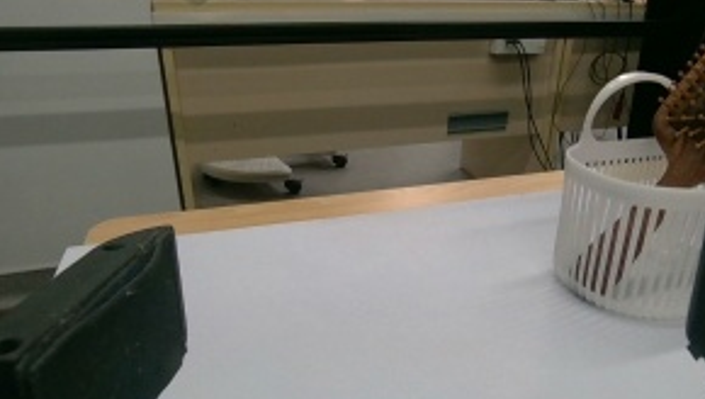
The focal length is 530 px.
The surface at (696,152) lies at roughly 13.0 inches from the camera.
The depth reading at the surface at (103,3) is 47.8 inches.
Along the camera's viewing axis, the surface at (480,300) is 13.9 inches out.
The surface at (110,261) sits 3.1 inches from the camera.
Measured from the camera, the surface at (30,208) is 53.1 inches away.
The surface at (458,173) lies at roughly 86.6 inches from the camera.
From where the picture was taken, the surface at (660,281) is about 12.3 inches away.
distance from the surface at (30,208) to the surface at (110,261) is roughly 58.4 inches
